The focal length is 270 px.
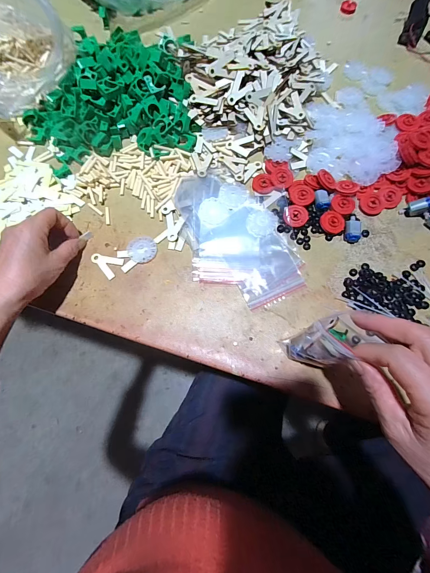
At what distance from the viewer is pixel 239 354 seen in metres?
0.320

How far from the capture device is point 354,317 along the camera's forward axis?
0.232 m

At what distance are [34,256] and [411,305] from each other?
449 mm

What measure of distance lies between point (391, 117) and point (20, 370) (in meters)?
1.268

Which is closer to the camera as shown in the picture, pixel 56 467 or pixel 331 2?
pixel 331 2

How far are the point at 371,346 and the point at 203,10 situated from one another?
0.669 meters

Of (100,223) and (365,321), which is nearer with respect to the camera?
(365,321)

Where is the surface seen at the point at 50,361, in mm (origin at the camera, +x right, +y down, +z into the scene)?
(-624, 283, 1004)

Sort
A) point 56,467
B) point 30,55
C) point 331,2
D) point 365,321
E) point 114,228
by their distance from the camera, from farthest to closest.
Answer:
1. point 56,467
2. point 331,2
3. point 30,55
4. point 114,228
5. point 365,321

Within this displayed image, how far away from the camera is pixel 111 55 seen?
1.263ft

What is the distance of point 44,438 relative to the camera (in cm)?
92.8

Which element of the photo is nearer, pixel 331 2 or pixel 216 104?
pixel 216 104

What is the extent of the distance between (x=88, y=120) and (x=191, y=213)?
0.734 feet

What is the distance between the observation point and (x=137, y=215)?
1.255 ft

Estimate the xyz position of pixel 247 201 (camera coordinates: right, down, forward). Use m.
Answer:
(0.046, -0.123, 0.382)

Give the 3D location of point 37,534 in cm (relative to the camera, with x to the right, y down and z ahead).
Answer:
(-57.6, 80.7, 86.1)

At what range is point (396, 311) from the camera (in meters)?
0.329

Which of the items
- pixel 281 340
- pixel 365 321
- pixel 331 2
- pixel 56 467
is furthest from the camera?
pixel 56 467

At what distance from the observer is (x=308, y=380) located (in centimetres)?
30.5

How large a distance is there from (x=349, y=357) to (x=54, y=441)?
1.089m

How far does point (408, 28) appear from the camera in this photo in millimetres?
452

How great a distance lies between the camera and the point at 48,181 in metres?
0.392

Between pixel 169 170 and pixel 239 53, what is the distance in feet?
0.708
